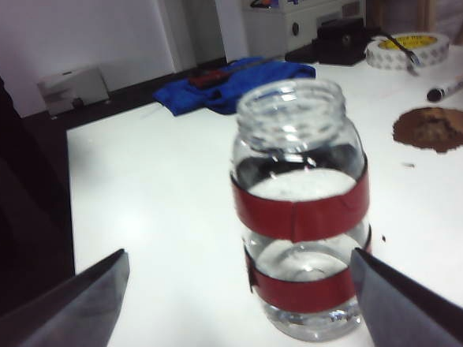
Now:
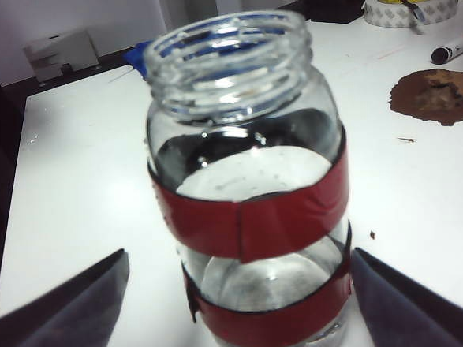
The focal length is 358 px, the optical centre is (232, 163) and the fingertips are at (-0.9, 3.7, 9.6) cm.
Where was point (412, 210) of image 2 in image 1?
[415, 219]
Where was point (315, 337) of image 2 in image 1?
[339, 307]
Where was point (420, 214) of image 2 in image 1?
[421, 221]
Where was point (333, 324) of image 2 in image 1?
[351, 301]
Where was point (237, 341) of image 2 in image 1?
[284, 304]
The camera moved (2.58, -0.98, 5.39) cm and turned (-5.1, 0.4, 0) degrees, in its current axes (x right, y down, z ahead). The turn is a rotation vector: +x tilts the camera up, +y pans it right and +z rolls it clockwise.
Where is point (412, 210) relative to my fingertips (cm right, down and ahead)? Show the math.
Same point in image 1: (415, 219)
Lens distortion: small
With the camera's turn undone = (415, 219) rotated by (5.1, -0.4, 0) degrees = (410, 187)
Disparity in y = 187 - 210 = -23 px
Pixels from centre = 187 - 163 = 24 px
Depth = (focal length × move down - pixels from centre × move ahead) / disparity = (358 × (-0.98) - 24 × 5.39) / (-23) = (-350.84 - 129.36) / (-23) = -480.2 / (-23) = 20.9 cm
Right of the camera = (x - centre x) × depth / focal length = (412 - 232) × 20.9 / 358 = 10.5 cm
Down from the camera = (y - centre y) × depth / focal length = (210 - 163) × 20.9 / 358 = 2.7 cm
From the fingertips = (right, down, depth) - fingertips = (10.5, 2.7, 20.9) - (-0.9, 3.7, 9.6) = (11.4, -1.0, 11.3) cm
Between the fingers? no
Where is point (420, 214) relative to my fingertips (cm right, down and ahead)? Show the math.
Same point in image 1: (421, 221)
Lens distortion: small
With the camera's turn undone = (421, 221) rotated by (5.1, -0.4, 0) degrees = (416, 189)
Disparity in y = 189 - 214 = -25 px
Pixels from centre = 189 - 163 = 26 px
Depth = (focal length × move down - pixels from centre × move ahead) / disparity = (358 × (-0.98) - 26 × 5.39) / (-25) = (-350.84 - 140.14) / (-25) = -490.98 / (-25) = 19.6 cm
Right of the camera = (x - centre x) × depth / focal length = (420 - 232) × 19.6 / 358 = 10.3 cm
Down from the camera = (y - centre y) × depth / focal length = (214 - 163) × 19.6 / 358 = 2.8 cm
From the fingertips = (right, down, depth) - fingertips = (10.3, 2.8, 19.6) - (-0.9, 3.7, 9.6) = (11.2, -0.9, 10.0) cm
Between the fingers? no
